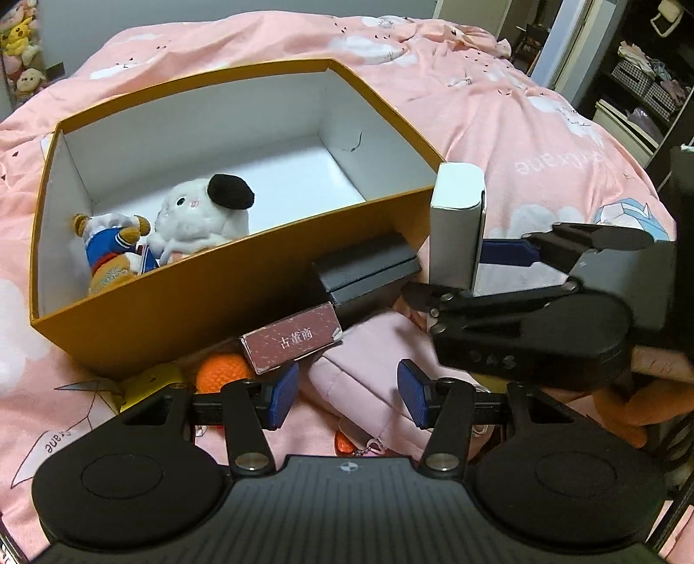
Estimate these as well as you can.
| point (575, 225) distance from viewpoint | 177 mm |
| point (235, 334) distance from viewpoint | 228 mm |
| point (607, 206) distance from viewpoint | 238 mm |
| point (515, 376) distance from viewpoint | 112 mm |
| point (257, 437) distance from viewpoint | 70 mm |
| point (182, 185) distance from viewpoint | 217 mm |
